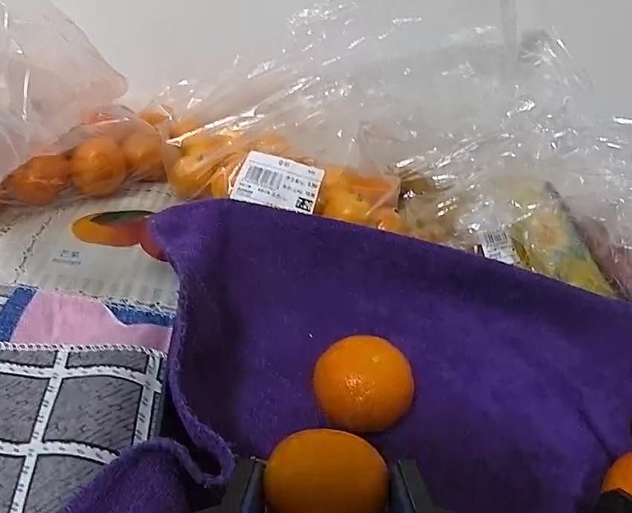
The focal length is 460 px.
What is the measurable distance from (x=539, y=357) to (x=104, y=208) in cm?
29.1

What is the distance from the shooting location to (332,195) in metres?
0.290

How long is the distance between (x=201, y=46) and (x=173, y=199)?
0.126m

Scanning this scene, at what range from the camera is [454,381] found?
0.220 metres

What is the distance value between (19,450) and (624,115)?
531mm

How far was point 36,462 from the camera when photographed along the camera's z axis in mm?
127

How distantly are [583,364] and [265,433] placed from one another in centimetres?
22.7

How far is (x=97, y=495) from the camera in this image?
97mm

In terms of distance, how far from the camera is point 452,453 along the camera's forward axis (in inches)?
7.16

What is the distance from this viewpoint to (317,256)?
24.4 centimetres

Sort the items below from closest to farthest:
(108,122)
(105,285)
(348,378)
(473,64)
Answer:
(348,378), (105,285), (108,122), (473,64)

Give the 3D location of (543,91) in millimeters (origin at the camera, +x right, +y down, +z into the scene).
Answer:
(181, -145, 327)

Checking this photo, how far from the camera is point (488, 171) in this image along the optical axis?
32.2cm

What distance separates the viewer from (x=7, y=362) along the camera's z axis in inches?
6.29

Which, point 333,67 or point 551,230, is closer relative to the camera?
point 333,67

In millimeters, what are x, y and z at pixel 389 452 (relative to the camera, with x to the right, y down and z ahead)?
(30, 80, 174)

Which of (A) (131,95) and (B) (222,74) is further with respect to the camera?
(A) (131,95)

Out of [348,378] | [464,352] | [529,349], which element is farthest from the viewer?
[529,349]

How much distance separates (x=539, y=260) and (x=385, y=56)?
183 mm

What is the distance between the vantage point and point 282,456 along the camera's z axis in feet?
0.345

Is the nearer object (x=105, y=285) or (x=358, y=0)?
(x=105, y=285)

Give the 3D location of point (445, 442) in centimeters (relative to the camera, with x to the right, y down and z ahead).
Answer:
(5.9, 8.2, 18.6)

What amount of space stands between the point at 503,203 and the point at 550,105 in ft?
0.324
